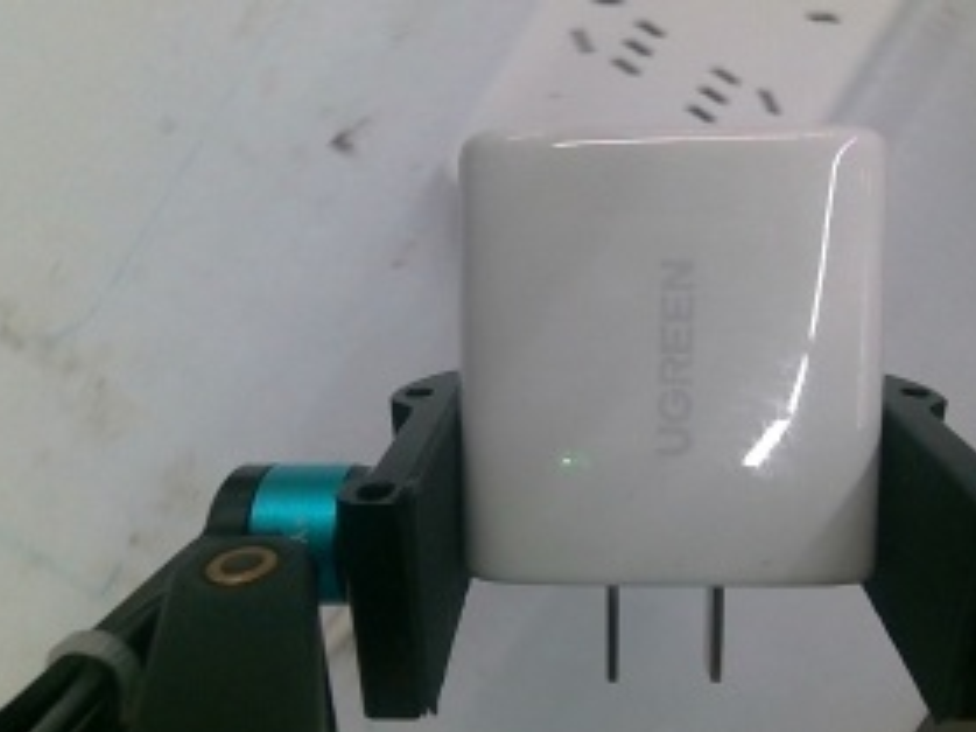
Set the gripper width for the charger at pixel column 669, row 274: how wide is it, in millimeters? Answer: about 49 mm
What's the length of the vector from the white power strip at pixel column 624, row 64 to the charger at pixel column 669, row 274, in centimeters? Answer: about 15.0 cm
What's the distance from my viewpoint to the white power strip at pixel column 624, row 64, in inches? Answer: about 8.4 in
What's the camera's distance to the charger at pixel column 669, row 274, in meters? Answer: about 0.089 m
